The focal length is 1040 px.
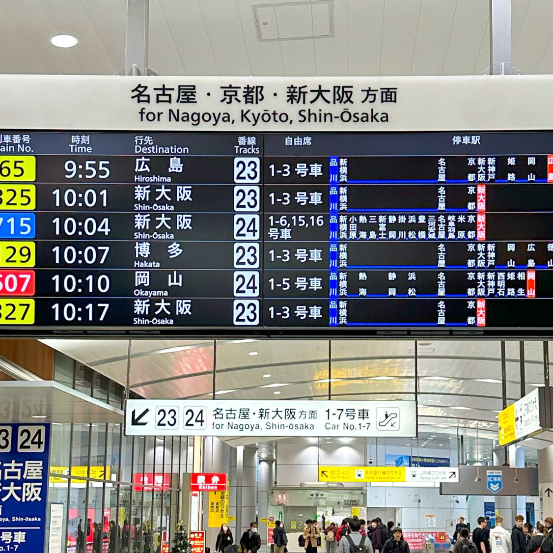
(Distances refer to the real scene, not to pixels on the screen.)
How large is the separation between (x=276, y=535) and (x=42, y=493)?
2059 cm

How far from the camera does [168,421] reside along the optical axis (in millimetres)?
15045

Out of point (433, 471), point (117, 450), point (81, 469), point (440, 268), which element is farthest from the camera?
point (433, 471)

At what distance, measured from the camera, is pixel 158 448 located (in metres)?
27.6

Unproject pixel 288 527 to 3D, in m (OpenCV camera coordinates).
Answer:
(0.51, 10.27, 42.88)

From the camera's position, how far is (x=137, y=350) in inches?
758

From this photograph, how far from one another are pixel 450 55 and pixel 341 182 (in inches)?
94.2

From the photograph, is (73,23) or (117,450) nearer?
(73,23)

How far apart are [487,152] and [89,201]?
1855 millimetres

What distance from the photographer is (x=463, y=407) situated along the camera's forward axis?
31.9 metres

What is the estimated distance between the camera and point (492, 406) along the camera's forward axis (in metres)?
30.4

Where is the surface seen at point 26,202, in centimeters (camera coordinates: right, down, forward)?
(-115, -34, 481)

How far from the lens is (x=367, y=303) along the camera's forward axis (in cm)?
470

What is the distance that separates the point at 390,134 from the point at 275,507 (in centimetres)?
4028

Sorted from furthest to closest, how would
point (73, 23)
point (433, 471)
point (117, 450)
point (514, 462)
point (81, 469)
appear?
point (514, 462)
point (433, 471)
point (117, 450)
point (81, 469)
point (73, 23)

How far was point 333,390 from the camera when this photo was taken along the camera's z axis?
90.3 feet

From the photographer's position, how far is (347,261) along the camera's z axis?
187 inches

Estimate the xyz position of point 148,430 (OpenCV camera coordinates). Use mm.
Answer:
(-1837, 2222, 15118)

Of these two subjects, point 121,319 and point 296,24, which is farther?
point 296,24

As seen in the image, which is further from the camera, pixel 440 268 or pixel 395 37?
pixel 395 37

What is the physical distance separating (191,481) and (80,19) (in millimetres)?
22588

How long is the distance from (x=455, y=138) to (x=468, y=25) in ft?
5.98

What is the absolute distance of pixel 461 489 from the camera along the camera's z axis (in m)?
27.6
